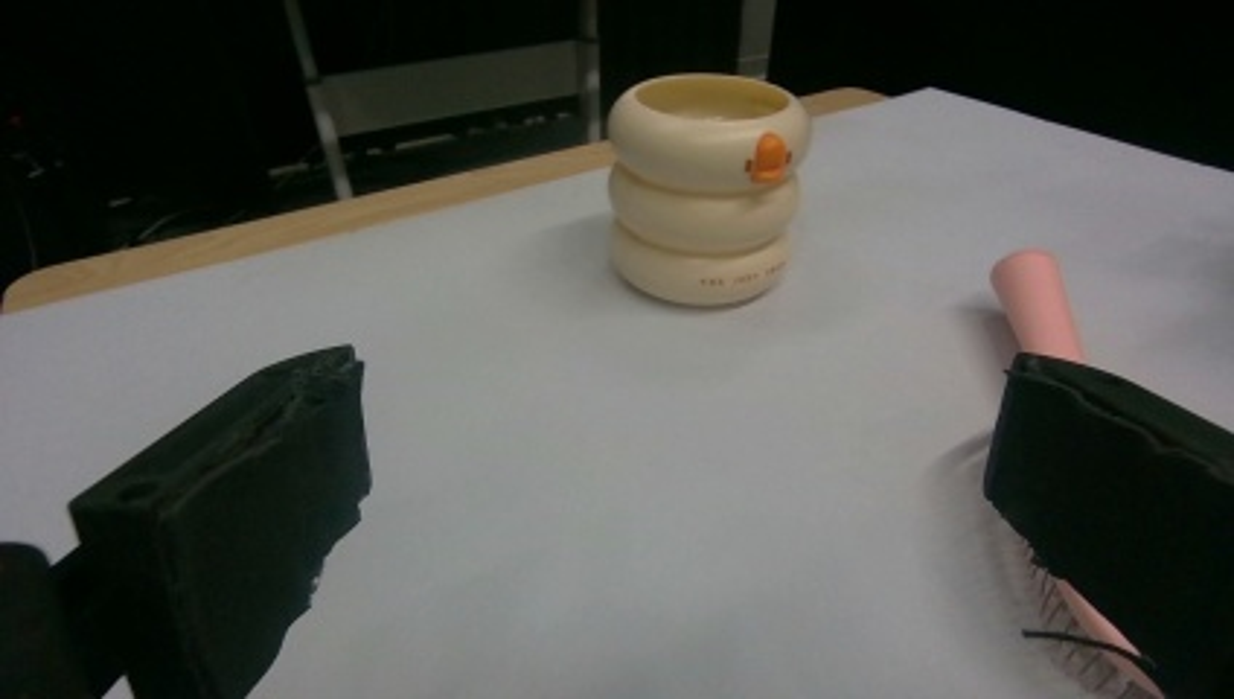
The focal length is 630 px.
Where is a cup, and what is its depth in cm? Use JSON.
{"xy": [705, 182], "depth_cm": 29.1}
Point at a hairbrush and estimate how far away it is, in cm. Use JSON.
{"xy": [1037, 310], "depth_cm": 28.9}
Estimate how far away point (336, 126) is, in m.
1.585
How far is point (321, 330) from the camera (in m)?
0.323
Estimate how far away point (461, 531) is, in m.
0.227
